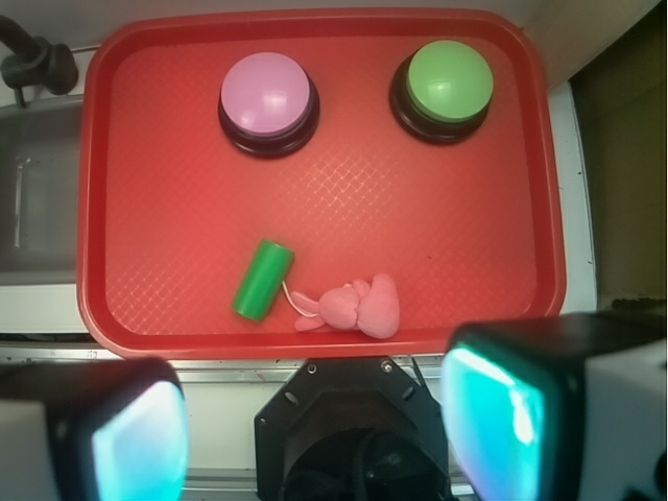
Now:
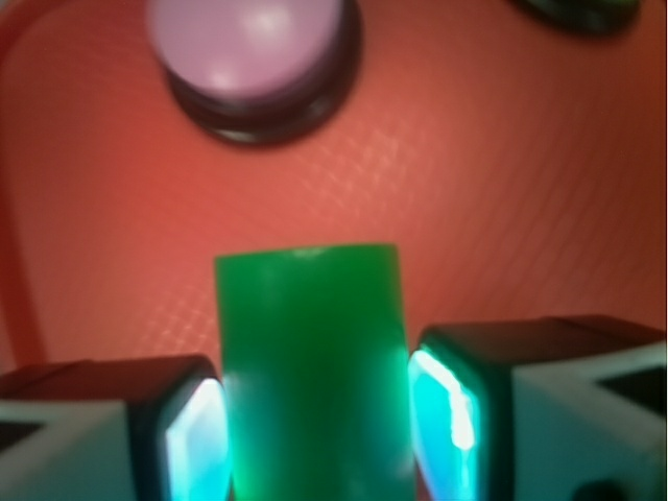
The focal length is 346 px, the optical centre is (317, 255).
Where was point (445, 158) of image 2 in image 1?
[342, 184]
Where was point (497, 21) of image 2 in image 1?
[384, 125]
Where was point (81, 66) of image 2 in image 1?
[171, 87]
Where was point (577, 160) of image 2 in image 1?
[404, 200]
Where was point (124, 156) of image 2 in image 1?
[185, 142]
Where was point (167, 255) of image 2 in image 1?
[195, 197]
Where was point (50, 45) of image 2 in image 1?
[154, 68]
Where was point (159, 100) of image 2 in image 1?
[210, 119]
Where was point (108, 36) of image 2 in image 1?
[190, 75]
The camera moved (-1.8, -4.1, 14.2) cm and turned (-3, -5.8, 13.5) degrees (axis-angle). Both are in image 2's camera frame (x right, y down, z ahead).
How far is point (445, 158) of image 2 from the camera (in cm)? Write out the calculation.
Match in image 1: (342, 184)
Lens distortion: small
Corrected for the turn = (342, 184) rotated by (3, 5.8, -13.5) degrees = (358, 156)
Disparity in x = 358 − 445 = -87 px
Pixels from centre = 358 − 317 = 41 px
Depth = (focal length × move right − pixels from centre × move ahead) / disparity = (346 × (-1.8) − 41 × 14.2) / (-87) = (-622.8 − 582.2) / (-87) = -1205 / (-87) = 13.9 cm
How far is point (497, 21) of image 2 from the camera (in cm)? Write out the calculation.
Match in image 1: (384, 125)
Lens distortion: too large to triangulate
Estimated depth ≈ 13.1 cm
